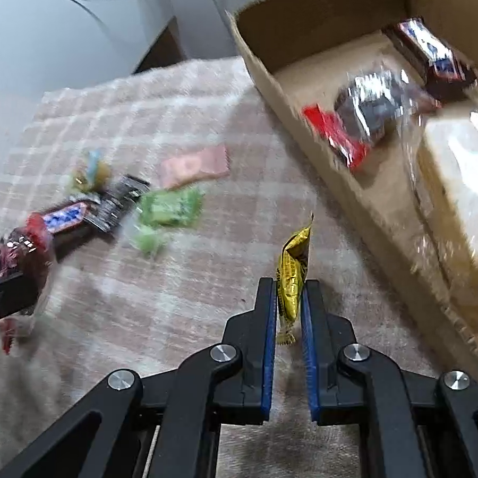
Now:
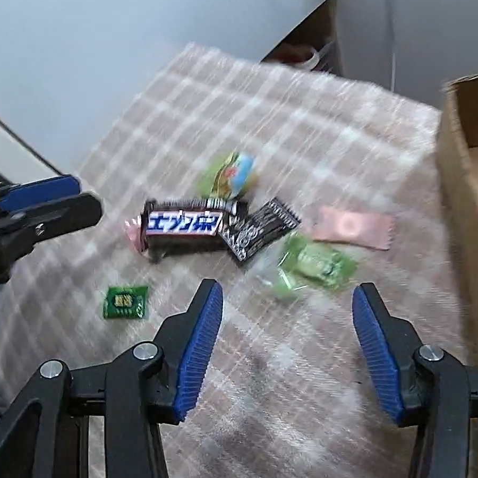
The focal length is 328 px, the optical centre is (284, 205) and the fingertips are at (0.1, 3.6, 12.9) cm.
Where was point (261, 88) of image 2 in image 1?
[104, 101]
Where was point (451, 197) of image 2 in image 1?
[275, 111]
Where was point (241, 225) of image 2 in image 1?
[100, 205]
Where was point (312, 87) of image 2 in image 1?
[143, 81]
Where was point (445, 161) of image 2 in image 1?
[259, 85]
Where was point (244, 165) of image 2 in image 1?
[94, 156]
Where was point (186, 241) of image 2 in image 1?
[63, 239]
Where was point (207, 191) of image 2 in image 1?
[71, 192]
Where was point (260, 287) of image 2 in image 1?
[129, 252]
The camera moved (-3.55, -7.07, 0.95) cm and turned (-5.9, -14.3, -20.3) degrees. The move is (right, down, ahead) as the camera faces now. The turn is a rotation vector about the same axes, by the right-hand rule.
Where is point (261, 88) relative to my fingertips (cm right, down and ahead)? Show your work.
In image 1: (104, 101)
Lens distortion: too large to triangulate
Depth by eye ≈ 28.8 cm
Right of the camera ≈ -2.1 cm
Down from the camera ≈ -10.8 cm
From the fingertips = (right, down, depth) - fingertips = (-2.1, -10.8, 28.8) - (0.1, 3.6, 12.9) = (-2.2, -14.4, 15.9) cm
Would closing now pinch that exact spot? no
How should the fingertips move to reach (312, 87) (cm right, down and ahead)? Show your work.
In image 1: (143, 81)
Lens distortion: too large to triangulate
Depth by eye ≈ 27.1 cm
Right of the camera ≈ 2.5 cm
Down from the camera ≈ -10.3 cm
From the fingertips = (right, down, depth) - fingertips = (2.5, -10.3, 27.1) - (0.1, 3.6, 12.9) = (2.4, -13.9, 14.2) cm
Would closing now pinch that exact spot? no
